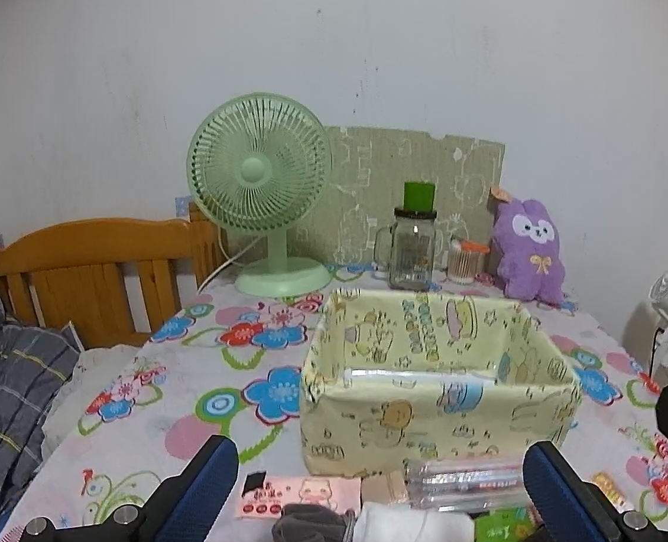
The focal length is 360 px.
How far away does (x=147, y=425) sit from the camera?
29.9 cm

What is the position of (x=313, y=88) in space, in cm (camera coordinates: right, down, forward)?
(-5.0, -36.2, 65.5)

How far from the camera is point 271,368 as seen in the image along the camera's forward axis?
0.397 meters

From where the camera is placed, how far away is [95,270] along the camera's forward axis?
0.783 metres

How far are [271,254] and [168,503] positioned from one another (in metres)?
0.582

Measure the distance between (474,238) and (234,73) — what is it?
60.7 centimetres

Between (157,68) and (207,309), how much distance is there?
0.567m

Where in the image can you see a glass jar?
(411, 244)

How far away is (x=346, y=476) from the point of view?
24.0 cm

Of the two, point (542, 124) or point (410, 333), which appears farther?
point (542, 124)

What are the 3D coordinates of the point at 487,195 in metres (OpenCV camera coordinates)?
(0.305, -0.163, 0.685)

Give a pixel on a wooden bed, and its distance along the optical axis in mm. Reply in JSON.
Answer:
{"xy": [92, 273], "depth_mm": 786}

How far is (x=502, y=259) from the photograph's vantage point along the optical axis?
2.045ft

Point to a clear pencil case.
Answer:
(464, 477)

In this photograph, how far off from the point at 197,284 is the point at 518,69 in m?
0.809

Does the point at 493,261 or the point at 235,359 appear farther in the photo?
the point at 493,261

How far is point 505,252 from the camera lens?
617mm

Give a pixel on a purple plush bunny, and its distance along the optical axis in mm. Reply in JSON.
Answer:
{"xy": [529, 255], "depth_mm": 581}

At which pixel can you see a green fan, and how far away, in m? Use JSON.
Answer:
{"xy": [263, 185], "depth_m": 0.496}

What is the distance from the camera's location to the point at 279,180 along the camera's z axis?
49.7 centimetres

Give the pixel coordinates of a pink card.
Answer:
(293, 498)

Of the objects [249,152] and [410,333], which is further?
[249,152]

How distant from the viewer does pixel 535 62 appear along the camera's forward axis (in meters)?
0.578
